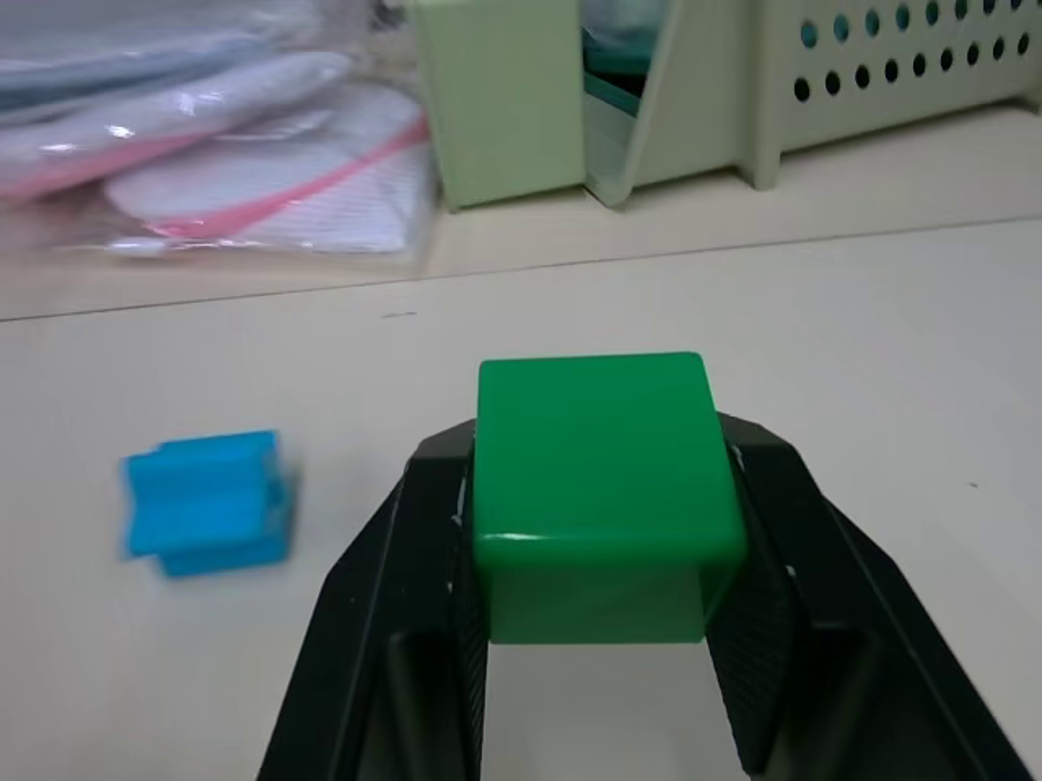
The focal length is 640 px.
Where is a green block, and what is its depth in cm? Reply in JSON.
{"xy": [596, 488], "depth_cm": 6.9}
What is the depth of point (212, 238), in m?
0.30
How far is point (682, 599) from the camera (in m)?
0.07
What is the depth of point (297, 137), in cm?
32.8
